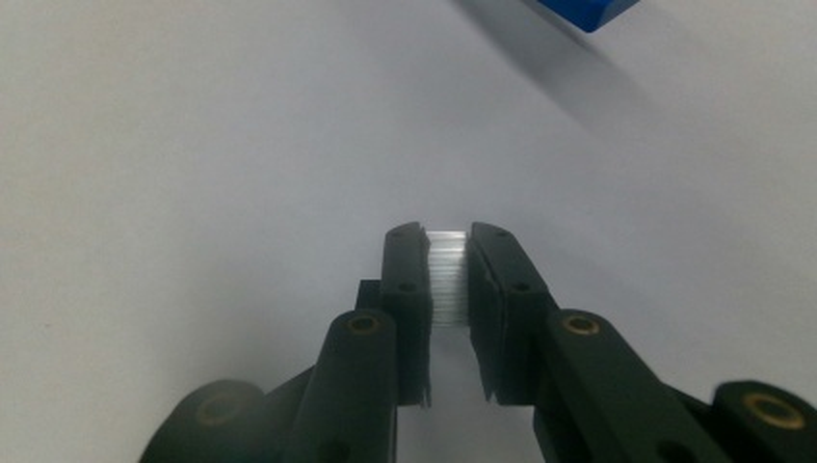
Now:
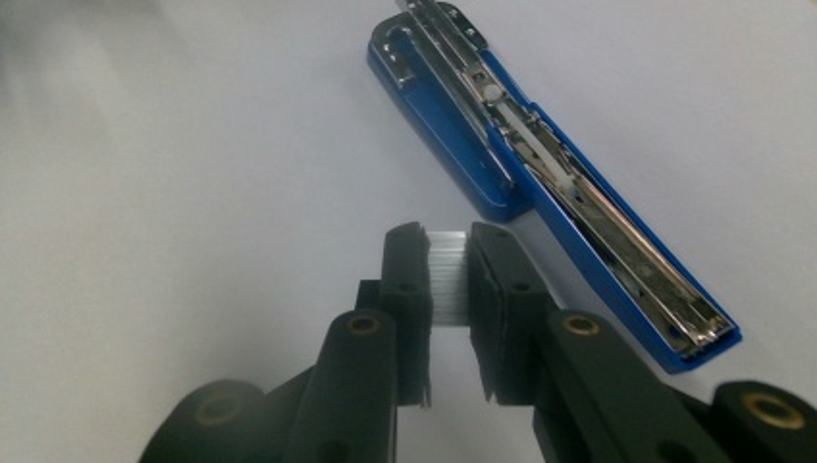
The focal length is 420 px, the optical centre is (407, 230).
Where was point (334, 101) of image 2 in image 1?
out of view
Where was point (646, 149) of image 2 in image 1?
out of view
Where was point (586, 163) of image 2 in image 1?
out of view
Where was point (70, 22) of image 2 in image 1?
out of view
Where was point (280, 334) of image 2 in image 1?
[159, 102]
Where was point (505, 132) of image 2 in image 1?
out of view
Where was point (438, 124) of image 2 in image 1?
out of view
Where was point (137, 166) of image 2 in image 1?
out of view
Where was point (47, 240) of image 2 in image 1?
out of view
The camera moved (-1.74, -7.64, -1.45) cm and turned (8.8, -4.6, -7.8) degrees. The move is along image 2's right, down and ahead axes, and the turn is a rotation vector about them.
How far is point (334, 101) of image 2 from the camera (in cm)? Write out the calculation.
Match in image 1: out of view, so can't triangulate
Depth ≈ 22.8 cm
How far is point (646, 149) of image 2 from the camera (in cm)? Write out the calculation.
Match in image 1: out of view, so can't triangulate
Depth ≈ 19.9 cm
